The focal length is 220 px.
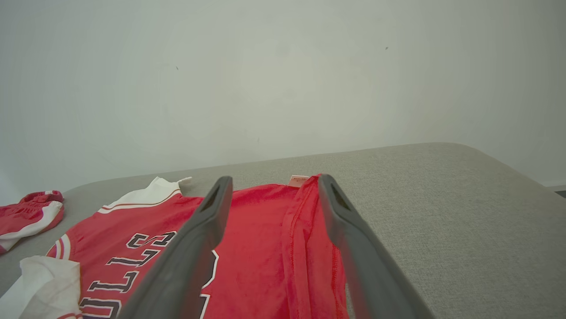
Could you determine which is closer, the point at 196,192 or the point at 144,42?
the point at 196,192

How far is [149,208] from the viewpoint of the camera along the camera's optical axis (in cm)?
35.6

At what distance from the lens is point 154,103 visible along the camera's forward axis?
0.67 meters

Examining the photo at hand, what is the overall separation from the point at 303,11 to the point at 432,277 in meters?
0.62

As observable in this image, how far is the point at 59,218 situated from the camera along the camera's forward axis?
15.79 inches

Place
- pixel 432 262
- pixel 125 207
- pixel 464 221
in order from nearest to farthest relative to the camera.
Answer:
pixel 432 262, pixel 464 221, pixel 125 207

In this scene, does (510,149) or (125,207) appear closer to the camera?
(125,207)

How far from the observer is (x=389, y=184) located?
1.105 feet

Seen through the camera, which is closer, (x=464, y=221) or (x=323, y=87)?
(x=464, y=221)

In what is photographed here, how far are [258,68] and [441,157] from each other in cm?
49.2

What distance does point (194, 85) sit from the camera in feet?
2.09

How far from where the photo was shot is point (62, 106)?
27.75 inches

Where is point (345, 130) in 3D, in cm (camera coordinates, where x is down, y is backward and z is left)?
(-13.5, -65.2, -19.0)

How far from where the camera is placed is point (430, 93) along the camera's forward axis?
0.59 metres

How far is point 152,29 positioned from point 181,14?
9.9 centimetres

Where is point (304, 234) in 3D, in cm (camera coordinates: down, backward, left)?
(6.8, -25.0, -2.6)

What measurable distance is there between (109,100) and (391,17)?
33.56 inches

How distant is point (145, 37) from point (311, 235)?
2.323 ft

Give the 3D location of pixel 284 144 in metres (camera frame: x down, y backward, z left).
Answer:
(-0.100, -0.687, -0.006)

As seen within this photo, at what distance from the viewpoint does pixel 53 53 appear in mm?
634

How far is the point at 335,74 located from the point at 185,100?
1.481 ft

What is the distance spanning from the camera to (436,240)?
236 mm

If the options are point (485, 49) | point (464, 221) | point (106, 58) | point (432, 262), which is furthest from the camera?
point (106, 58)
